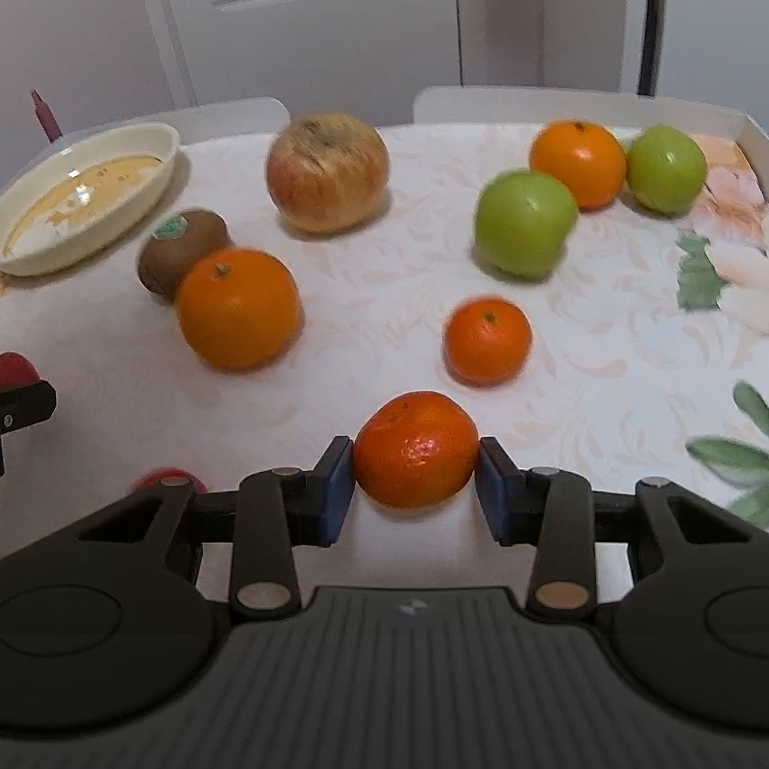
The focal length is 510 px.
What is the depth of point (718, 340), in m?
0.21
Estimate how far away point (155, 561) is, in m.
0.06
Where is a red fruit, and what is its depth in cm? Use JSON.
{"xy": [9, 372], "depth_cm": 17.8}
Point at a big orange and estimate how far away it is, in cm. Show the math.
Location: (417, 449)
Edges: (372, 497), (461, 408)
Span in the image = sqrt((461 - 372)**2 + (497 - 408)**2) = 126 px
Physical span ~ 3.4 cm
Distance from the camera = focal length * physical span / span in the image = 510 * 3.4 / 126 = 13.8 cm
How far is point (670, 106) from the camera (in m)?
0.33
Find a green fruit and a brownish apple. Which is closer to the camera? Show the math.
Green fruit: pixel (527, 212), depth ~ 22.6 cm
Brownish apple: pixel (326, 169), depth ~ 25.4 cm
Comparison: 22.6 < 25.4
Closer: green fruit
